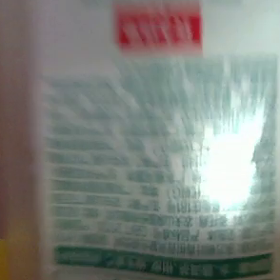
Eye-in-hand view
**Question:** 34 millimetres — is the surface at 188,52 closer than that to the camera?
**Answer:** No.

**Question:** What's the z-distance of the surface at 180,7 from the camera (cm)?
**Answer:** It's about 6.6 centimetres away.

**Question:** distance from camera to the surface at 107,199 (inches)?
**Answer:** It's 2.9 inches away.

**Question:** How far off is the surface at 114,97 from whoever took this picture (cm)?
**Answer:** Close to 6.9 centimetres.

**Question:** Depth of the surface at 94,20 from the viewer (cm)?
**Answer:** That's 6.7 centimetres.

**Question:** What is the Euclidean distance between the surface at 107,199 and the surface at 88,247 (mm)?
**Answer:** They're about 10 millimetres apart.

